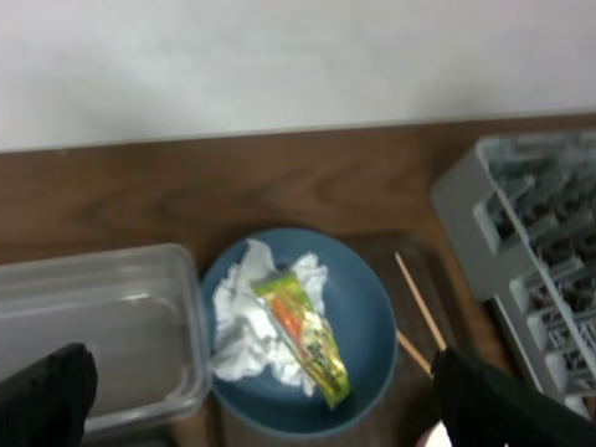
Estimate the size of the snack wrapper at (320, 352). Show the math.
Real size ≈ 13.3 cm
Edges: (272, 280), (348, 394)
Size in pixels = sqrt((348 - 272)^2 + (394 - 280)^2) = 137 px
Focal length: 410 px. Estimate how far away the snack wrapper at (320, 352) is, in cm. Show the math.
Distance = focal length * real size / size in pixels = 410 * 13.3 / 137 = 39.8 cm
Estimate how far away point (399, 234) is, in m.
0.509
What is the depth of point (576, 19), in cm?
49.9
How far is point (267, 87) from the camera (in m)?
0.485
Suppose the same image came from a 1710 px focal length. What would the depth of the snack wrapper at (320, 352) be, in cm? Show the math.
Distance = focal length * real size / size in pixels = 1710 * 13.3 / 137 = 166.0 cm
